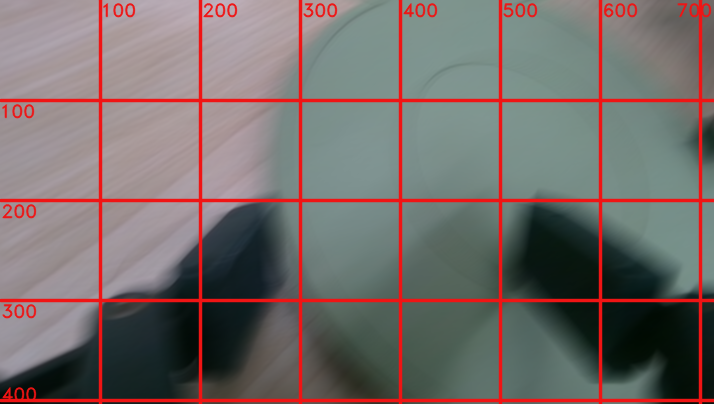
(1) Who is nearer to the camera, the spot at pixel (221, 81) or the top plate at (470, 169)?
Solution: top plate at (470, 169)
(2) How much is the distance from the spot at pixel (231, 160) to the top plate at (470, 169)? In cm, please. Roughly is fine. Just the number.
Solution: 7
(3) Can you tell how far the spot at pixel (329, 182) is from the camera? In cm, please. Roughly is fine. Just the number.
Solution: 9
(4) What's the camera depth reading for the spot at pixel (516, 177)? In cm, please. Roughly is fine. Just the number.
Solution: 11
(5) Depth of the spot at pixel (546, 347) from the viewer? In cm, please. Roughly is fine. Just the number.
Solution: 9
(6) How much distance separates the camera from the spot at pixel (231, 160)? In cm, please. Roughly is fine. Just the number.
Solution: 11
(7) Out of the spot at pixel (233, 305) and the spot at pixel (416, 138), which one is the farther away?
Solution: spot at pixel (416, 138)
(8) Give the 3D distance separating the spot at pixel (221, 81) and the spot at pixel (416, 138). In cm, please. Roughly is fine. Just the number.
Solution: 7
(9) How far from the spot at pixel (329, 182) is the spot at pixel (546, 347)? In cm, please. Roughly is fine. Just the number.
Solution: 7
